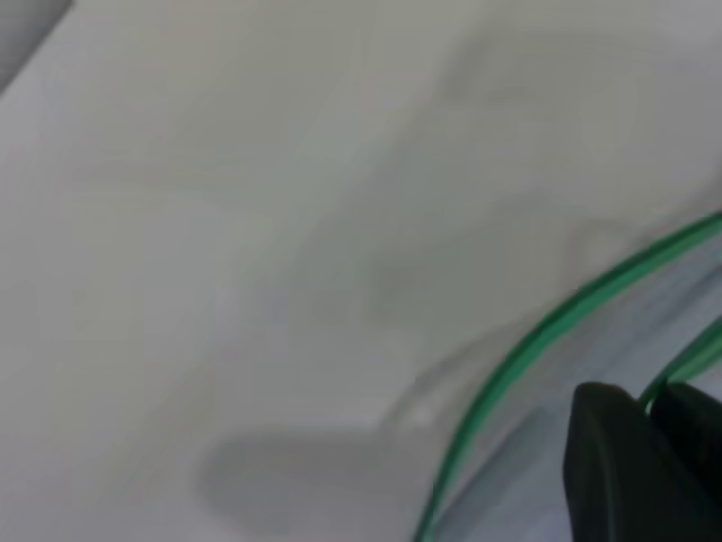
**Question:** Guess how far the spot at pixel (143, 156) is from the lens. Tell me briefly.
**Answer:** The depth is 27.9 cm.

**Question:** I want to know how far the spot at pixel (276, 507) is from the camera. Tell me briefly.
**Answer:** It's 24.8 cm away.

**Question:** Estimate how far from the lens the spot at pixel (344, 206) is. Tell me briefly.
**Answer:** 27.4 cm, roughly.

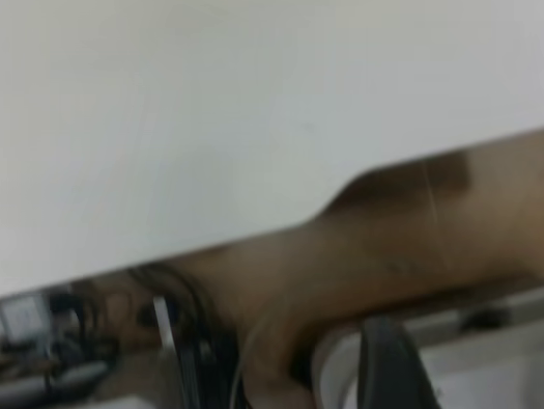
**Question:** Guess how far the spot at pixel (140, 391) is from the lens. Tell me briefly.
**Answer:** The depth is 82.9 cm.

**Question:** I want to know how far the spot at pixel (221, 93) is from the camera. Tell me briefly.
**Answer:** It's 41.8 cm away.

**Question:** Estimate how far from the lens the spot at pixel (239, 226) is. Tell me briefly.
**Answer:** 41.4 cm, roughly.

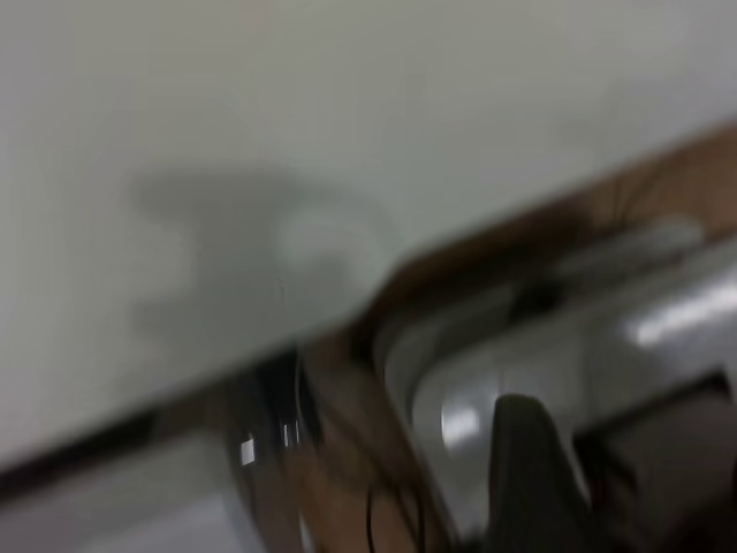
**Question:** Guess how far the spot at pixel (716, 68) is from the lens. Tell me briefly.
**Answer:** The depth is 47.4 cm.

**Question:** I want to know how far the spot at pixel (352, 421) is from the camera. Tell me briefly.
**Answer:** It's 133.4 cm away.

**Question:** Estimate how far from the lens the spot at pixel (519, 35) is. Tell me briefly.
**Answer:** 44.6 cm, roughly.

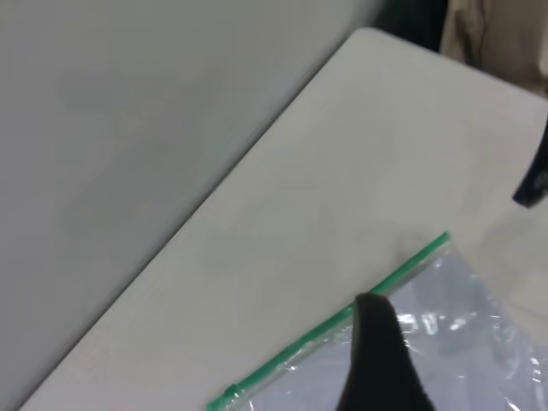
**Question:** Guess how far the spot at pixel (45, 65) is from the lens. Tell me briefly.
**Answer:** The depth is 35.0 cm.

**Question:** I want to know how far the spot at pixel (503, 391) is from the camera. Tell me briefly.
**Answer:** It's 48.2 cm away.

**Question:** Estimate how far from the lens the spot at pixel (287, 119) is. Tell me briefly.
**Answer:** 67.1 cm, roughly.

